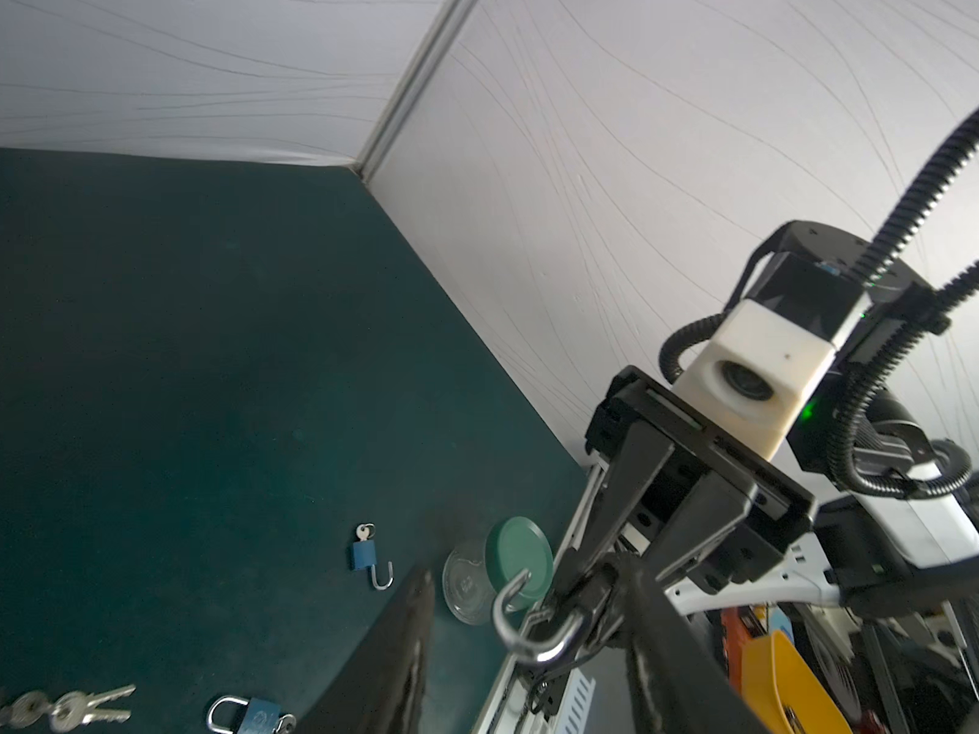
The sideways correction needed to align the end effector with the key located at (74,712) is 29 cm to the left.
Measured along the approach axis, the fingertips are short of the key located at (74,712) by 8 cm.
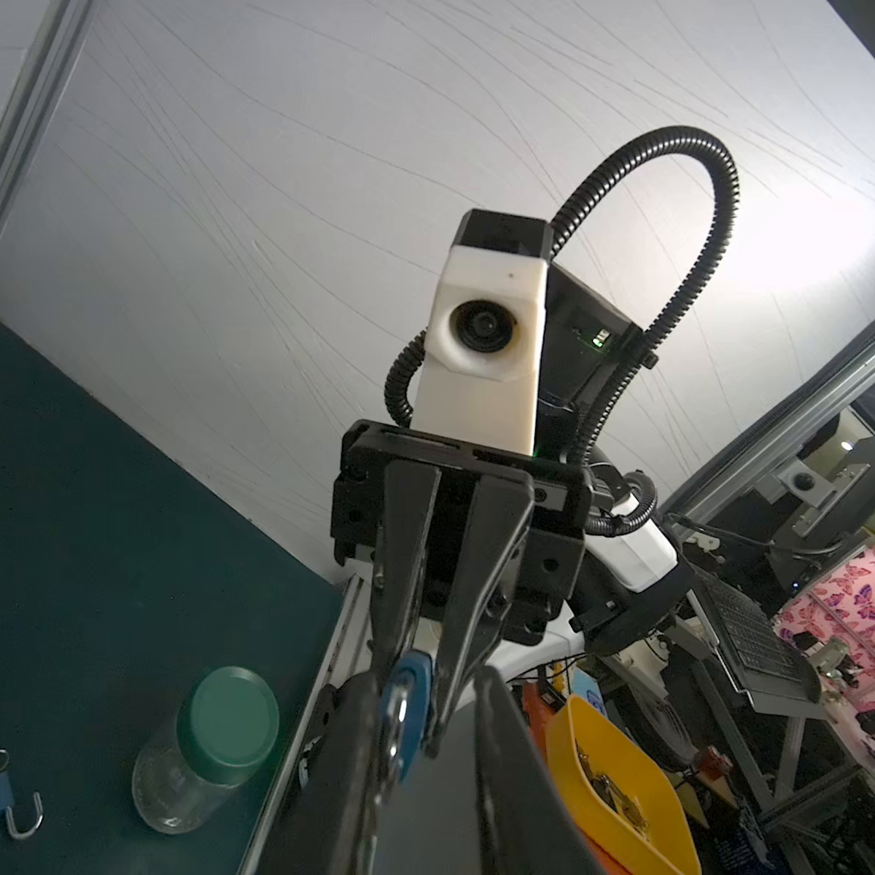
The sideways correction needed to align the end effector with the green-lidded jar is 16 cm to the left.
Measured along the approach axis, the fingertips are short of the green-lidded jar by 17 cm.
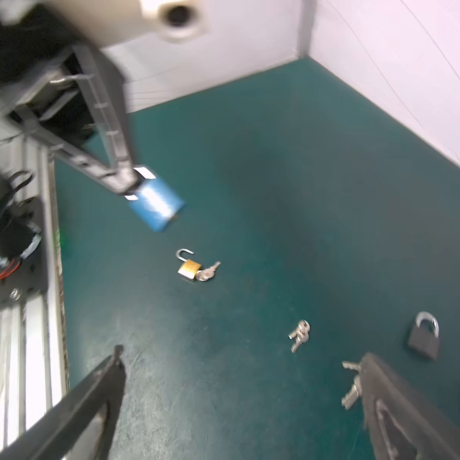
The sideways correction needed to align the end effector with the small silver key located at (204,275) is 5 cm to the left.
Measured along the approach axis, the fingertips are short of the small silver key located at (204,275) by 25 cm.
